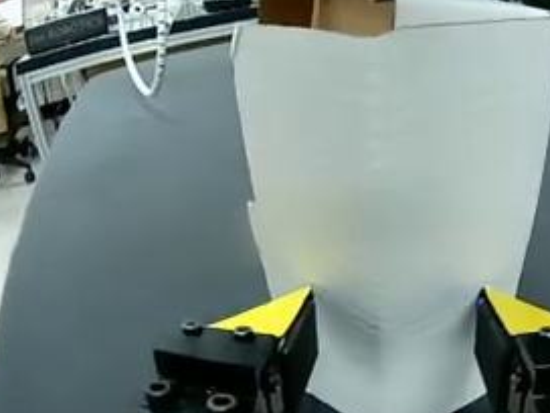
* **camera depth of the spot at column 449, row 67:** 0.072 m.
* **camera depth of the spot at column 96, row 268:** 0.243 m.
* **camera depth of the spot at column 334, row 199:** 0.093 m.
